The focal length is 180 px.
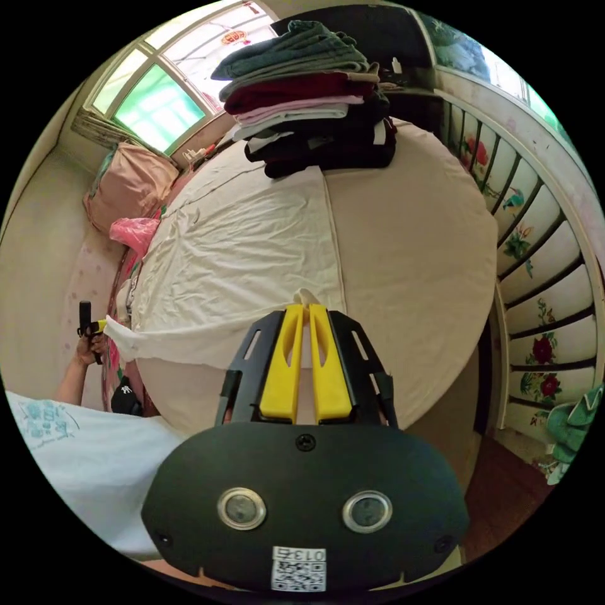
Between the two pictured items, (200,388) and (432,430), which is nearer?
(432,430)

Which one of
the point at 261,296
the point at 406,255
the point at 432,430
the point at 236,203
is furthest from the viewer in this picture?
the point at 236,203

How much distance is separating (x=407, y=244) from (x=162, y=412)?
2.440 ft

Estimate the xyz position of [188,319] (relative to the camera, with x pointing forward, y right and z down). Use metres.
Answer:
(0.394, -0.296, 0.027)

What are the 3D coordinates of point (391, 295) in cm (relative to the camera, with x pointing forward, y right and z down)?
(24.6, 13.1, -1.9)

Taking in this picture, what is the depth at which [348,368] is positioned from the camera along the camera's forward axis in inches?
2.92

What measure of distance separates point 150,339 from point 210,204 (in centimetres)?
52.2

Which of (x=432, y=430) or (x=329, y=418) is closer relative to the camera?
(x=329, y=418)

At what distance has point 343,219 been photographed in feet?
1.013

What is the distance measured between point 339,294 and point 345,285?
17 mm

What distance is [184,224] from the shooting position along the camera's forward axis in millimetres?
552

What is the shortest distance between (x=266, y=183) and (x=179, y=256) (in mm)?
371

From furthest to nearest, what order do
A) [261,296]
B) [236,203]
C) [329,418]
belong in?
[236,203] → [261,296] → [329,418]

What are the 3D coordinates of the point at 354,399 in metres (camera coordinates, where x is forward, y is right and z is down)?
(0.062, 0.020, 0.035)

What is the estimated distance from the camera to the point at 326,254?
29.9cm

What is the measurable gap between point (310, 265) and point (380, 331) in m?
0.161

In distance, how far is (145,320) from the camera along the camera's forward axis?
0.499 metres

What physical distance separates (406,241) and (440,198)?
143 mm

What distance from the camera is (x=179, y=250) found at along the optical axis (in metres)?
0.512

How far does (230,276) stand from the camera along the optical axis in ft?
1.217

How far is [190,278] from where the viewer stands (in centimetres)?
43.7

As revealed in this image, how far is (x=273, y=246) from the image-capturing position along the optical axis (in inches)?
13.69
